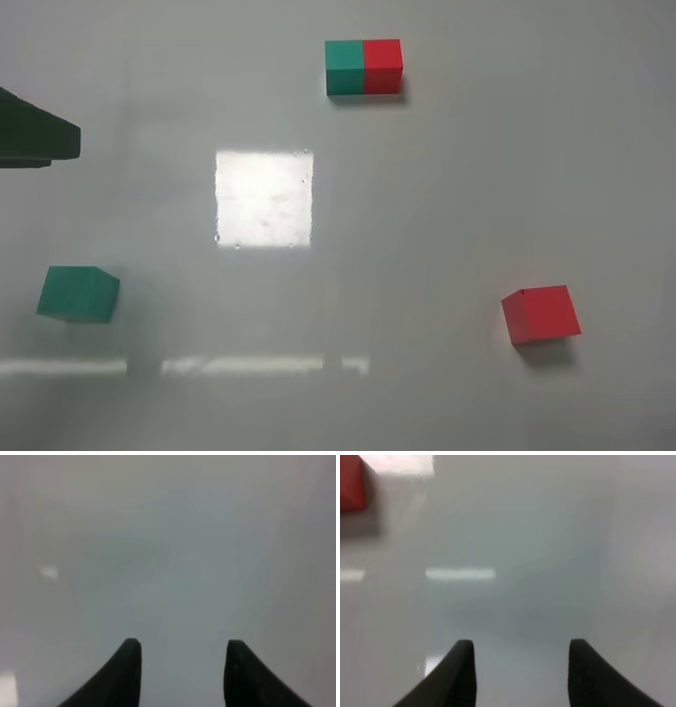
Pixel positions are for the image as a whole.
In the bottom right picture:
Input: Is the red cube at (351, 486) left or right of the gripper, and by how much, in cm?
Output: The left/right displacement of the red cube at (351, 486) relative to the tool tip is 16.3 cm left.
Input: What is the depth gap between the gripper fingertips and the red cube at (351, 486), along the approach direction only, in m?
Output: Along the gripper's pointing direction, the red cube at (351, 486) lies ahead of the fingertips by 0.196 m.
